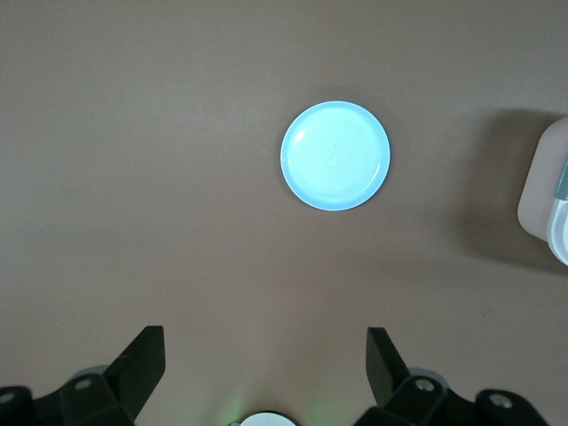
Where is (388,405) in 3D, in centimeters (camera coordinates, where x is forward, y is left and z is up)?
(9.3, -2.8, -5.1)

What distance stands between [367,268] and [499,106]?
1.148 feet

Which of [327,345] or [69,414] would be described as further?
[327,345]

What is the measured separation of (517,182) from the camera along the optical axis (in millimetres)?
577

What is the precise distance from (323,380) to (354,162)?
432 mm

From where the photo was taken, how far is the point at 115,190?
669 millimetres

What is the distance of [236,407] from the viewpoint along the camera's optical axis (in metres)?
0.720

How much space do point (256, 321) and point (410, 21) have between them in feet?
1.967

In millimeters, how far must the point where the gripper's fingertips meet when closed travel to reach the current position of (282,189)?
478

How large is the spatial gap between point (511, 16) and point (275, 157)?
0.436m

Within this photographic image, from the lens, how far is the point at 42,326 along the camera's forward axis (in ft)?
2.438

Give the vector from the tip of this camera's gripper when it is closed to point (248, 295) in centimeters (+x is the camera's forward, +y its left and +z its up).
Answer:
(50.8, 6.4, -9.2)

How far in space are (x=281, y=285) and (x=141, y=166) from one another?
1.152ft

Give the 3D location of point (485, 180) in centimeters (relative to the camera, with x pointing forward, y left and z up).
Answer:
(58.3, -33.8, 6.2)

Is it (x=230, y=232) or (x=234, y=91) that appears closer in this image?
(x=234, y=91)

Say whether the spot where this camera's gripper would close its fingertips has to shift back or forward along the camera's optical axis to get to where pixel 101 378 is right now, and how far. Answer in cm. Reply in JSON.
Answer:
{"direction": "back", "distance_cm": 5.8}

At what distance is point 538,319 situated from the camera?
61.2 centimetres

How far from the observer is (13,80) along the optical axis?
0.655 m

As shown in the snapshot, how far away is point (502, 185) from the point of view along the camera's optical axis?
0.581 m

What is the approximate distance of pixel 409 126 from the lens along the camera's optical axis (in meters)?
0.584

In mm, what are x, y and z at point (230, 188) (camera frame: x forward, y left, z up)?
(640, 105, 52)

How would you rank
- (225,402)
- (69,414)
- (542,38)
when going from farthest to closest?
(225,402) → (542,38) → (69,414)

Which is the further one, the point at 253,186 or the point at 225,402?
the point at 225,402

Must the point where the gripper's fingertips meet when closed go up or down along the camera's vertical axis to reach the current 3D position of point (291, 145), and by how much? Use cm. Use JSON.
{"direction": "up", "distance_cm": 18.6}

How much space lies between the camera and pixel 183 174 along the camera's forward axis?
64.6 cm

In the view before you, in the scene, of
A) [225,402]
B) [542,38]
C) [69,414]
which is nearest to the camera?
[69,414]

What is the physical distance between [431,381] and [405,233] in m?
0.536
